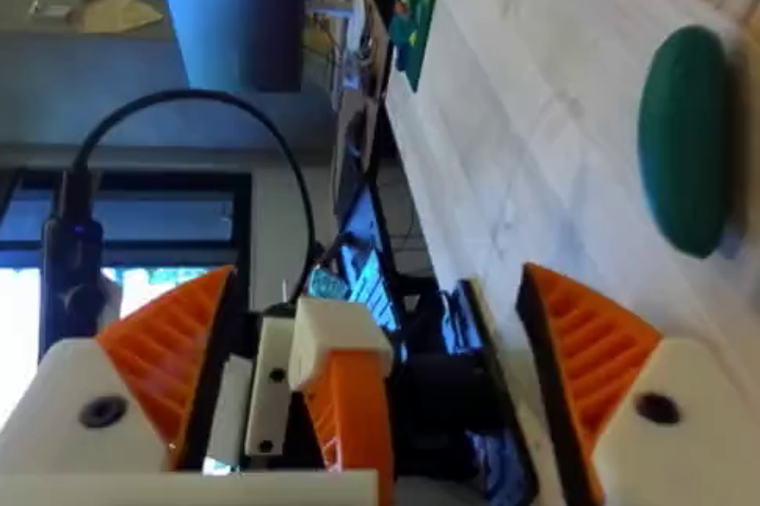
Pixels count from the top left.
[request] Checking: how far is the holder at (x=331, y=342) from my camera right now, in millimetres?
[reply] I'd say 222 millimetres.
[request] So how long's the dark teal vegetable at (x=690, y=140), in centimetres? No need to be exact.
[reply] Approximately 9 centimetres.
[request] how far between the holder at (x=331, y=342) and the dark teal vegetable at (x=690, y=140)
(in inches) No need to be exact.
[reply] Approximately 6 inches.
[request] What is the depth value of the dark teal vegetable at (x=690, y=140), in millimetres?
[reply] Around 226 millimetres.
